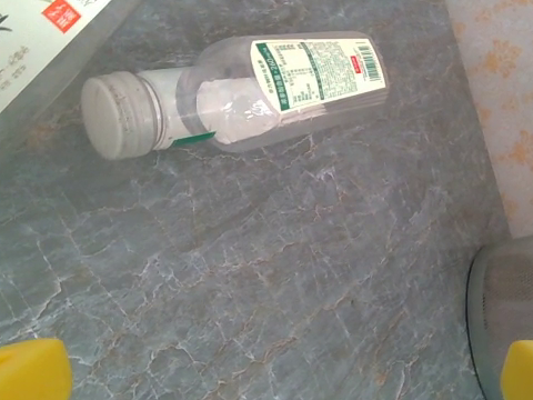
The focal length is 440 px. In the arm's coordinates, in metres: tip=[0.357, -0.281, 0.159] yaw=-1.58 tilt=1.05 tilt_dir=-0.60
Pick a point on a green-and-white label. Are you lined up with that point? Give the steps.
Green-and-white label: at (301, 75)
Spot straight below the gripper: (62, 361)
Offset right in the picture ≈ 0.086 m
Offset up in the picture ≈ 0.155 m
Picture right, in the arm's axes = (cos(yaw), sin(yaw)) = (cos(-1.58), sin(-1.58)) = (-0.009, -1.000)
Picture up, in the arm's axes = (-sin(yaw), cos(yaw)) = (1.000, -0.009)
Move = offset right × picture right + offset up × picture up = 0.086 × (-0.009, -1.000) + 0.155 × (1.000, -0.009) = (0.154, -0.087) m
Goal = tip + move = (0.357, -0.281) + (0.154, -0.087) = (0.511, -0.368) m
Length of the move = √(0.154² + (-0.087)²) = 0.177 m
Lined up (within 0.02 m)? 0.177 ≥ 0.02, so no
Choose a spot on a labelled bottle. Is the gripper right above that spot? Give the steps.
Labelled bottle: at (254, 91)
Spot straight below the gripper: (62, 361)
Offset right in the picture ≈ 0.056 m
Offset up in the picture ≈ 0.134 m
Picture right, in the arm's axes = (cos(yaw), sin(yaw)) = (cos(-1.58), sin(-1.58)) = (-0.009, -1.000)
Picture up, in the arm's axes = (-sin(yaw), cos(yaw)) = (1.000, -0.009)
Move = offset right × picture right + offset up × picture up = 0.056 × (-0.009, -1.000) + 0.134 × (1.000, -0.009) = (0.133, -0.057) m
Goal = tip + move = (0.357, -0.281) + (0.133, -0.057) = (0.490, -0.338) m
Length of the move = √(0.133² + (-0.057)²) = 0.145 m
Lined up (within 0.02 m)? 0.145 ≥ 0.02, so no
